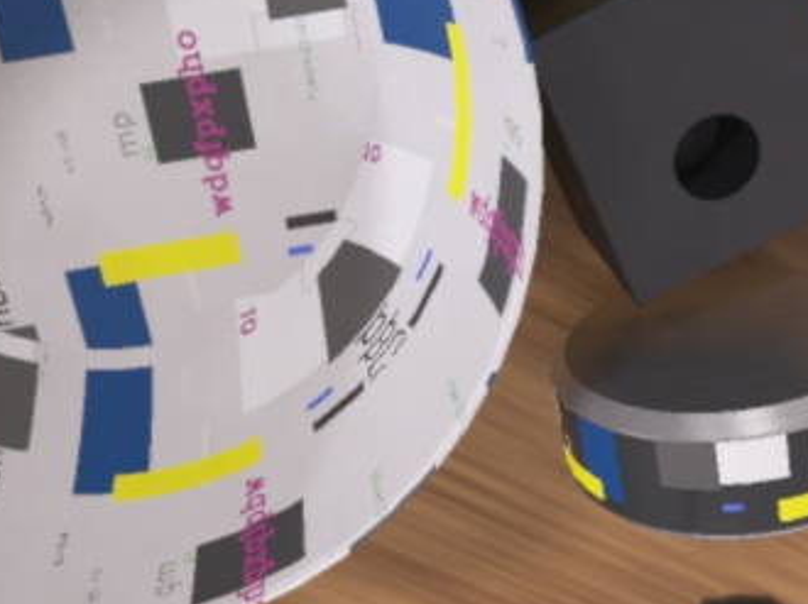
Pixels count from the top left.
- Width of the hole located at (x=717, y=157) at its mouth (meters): 0.019
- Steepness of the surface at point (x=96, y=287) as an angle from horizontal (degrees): 0
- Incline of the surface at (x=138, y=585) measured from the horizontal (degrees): 86
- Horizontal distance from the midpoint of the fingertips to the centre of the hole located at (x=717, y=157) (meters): 0.093
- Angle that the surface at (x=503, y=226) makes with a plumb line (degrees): 4
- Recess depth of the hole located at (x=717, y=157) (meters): 0.026
